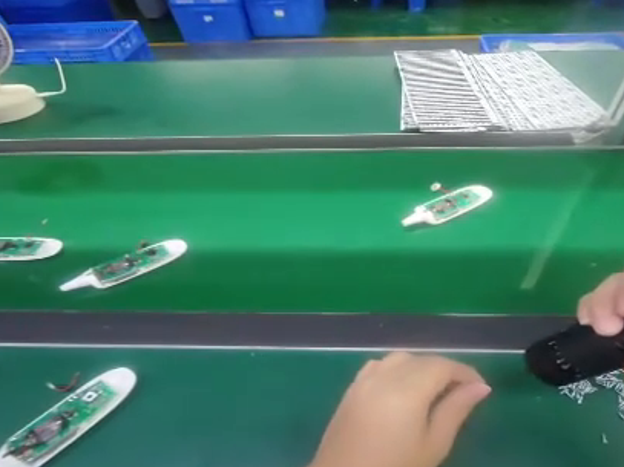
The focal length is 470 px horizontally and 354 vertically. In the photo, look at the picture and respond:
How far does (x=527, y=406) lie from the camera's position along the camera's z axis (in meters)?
0.468

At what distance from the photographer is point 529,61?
772mm

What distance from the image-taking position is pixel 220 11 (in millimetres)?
2950

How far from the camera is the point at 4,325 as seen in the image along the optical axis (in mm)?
468

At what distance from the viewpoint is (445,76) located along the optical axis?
0.736 m

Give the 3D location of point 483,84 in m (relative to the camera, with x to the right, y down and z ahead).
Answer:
(0.274, -0.316, 0.705)

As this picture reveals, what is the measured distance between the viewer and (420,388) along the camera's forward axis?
0.963 ft

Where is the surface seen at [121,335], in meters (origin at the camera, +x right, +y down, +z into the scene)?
(-0.160, 0.113, 0.436)

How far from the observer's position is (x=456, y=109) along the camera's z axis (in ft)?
2.099

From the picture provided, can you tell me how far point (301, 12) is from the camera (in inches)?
113.65

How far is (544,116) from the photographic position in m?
0.621
